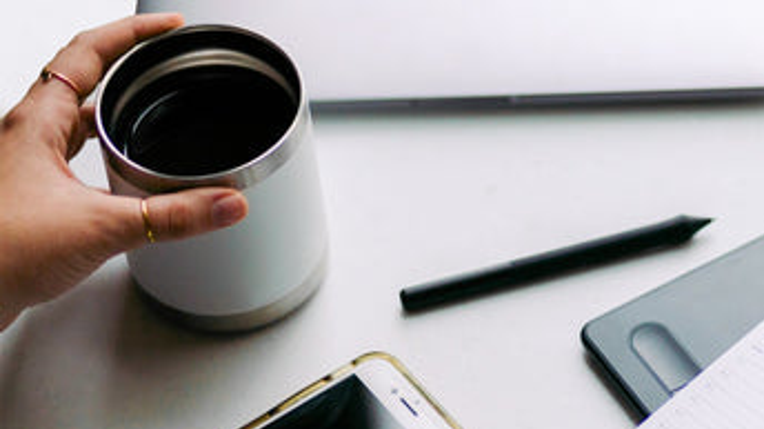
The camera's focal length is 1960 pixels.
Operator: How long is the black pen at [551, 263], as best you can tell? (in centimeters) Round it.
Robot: 13
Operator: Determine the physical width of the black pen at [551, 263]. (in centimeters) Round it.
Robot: 1
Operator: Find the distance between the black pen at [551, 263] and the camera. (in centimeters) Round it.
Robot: 80
